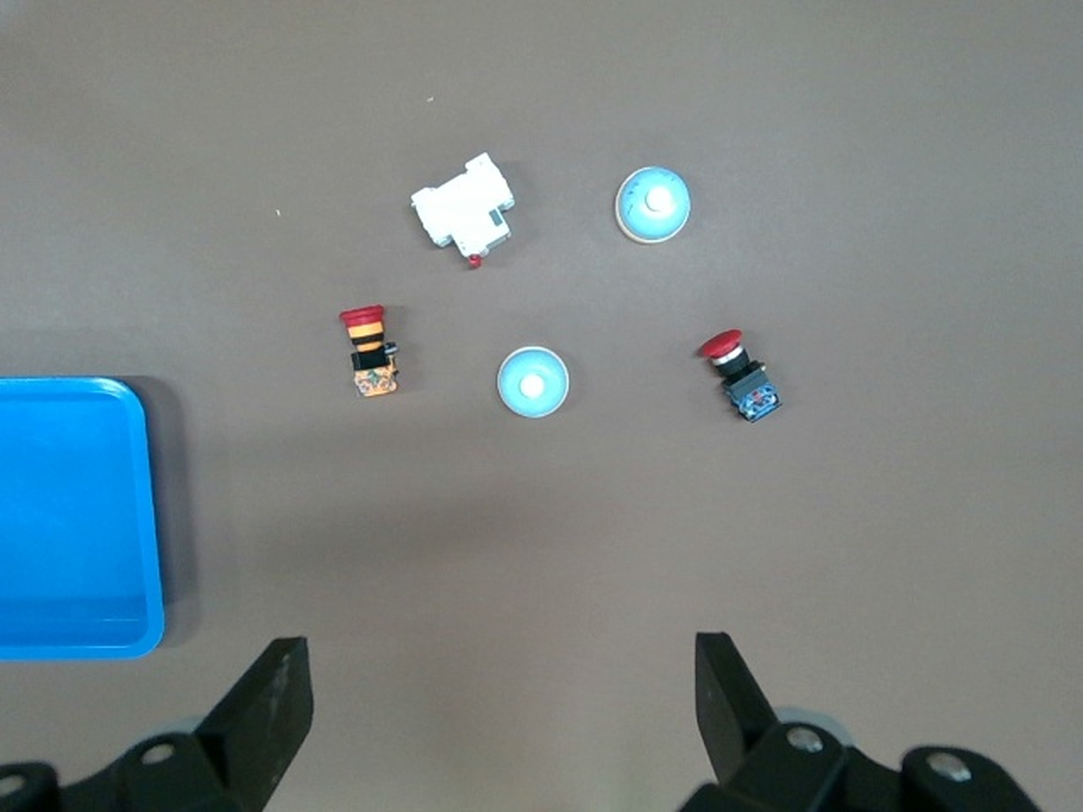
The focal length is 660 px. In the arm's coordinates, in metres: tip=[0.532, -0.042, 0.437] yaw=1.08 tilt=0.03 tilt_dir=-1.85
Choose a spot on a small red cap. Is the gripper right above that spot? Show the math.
Small red cap: at (723, 342)
Spot straight below the gripper: (542, 417)
Gap right in the picture ≈ 0.157 m
Gap up in the picture ≈ 0.066 m
Picture right, in the arm's axes = (cos(yaw), sin(yaw)) = (cos(1.08), sin(1.08)) = (0.471, 0.882)
Picture up, in the arm's axes = (-sin(yaw), cos(yaw)) = (-0.882, 0.471)
Move = gap right × picture right + gap up × picture up = 0.157 × (0.471, 0.882) + 0.066 × (-0.882, 0.471) = (0.016, 0.170) m
New position = tip + move = (0.532, -0.042) + (0.016, 0.170) = (0.548, 0.128) m
Length of the move = √(0.016² + 0.170²) = 0.171 m
Lined up (within 0.02 m)? 0.171 ≥ 0.02, so no
